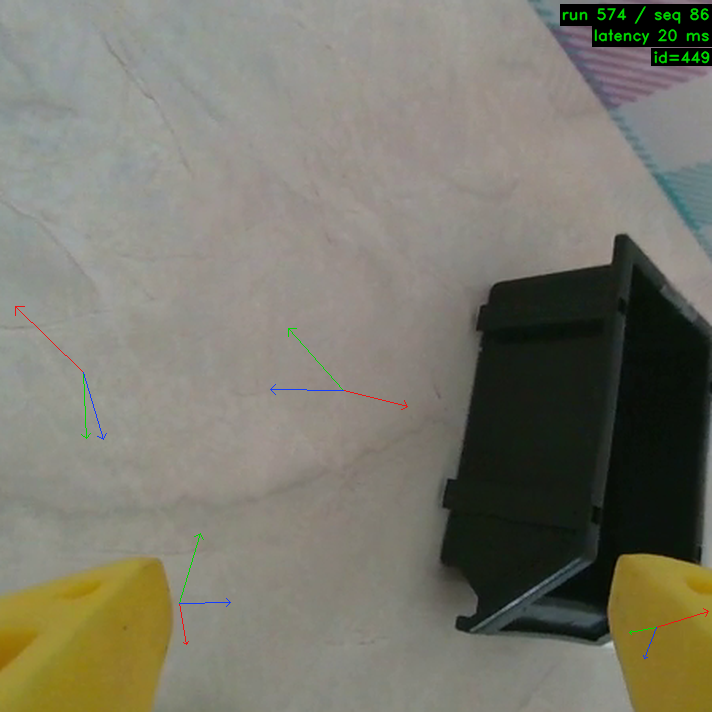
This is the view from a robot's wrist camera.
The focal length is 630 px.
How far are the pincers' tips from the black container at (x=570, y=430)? 18.6 centimeters from the fingertips.
